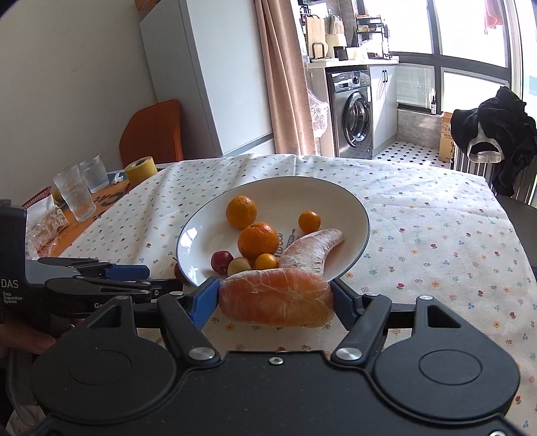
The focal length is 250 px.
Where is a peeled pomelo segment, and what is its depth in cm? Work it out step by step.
Location: (278, 297)
Edge pixels: (275, 326), (276, 268)
Size in pixels = √((276 − 275)² + (326 − 268)²) = 58 px
Physical size ≈ 3.1 cm
Distance from the camera = focal length × physical size / size in pixels = 250 × 3.1 / 58 = 13.4 cm
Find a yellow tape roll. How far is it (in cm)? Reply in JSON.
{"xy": [142, 168], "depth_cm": 53.5}
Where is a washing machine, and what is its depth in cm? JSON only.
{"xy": [349, 88], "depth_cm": 154.2}
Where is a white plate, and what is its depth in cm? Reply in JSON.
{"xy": [280, 199], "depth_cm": 33.5}
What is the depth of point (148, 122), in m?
1.099
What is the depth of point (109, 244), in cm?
35.2
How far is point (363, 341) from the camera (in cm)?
6.1
